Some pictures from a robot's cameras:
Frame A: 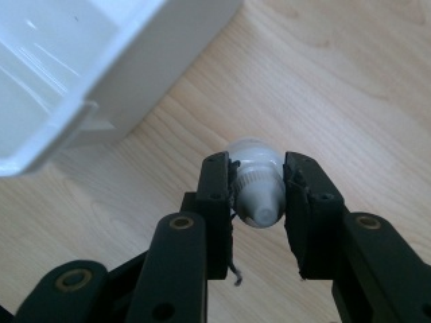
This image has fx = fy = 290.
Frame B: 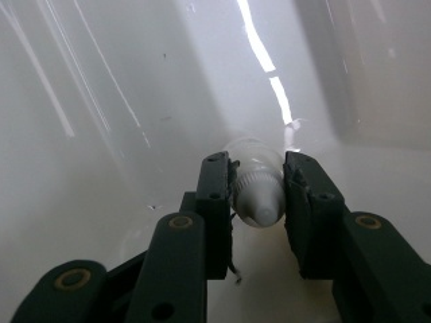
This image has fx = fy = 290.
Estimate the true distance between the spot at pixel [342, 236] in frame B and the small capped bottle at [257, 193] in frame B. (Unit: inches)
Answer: 1.2 inches.
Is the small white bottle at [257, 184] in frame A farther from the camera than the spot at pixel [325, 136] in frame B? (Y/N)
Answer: N.
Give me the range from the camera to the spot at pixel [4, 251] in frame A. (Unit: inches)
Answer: 10.3 inches.
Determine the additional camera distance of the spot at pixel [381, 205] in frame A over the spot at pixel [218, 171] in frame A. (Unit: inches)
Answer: 5.4 inches.
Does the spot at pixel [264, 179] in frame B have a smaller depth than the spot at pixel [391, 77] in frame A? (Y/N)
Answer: Y.
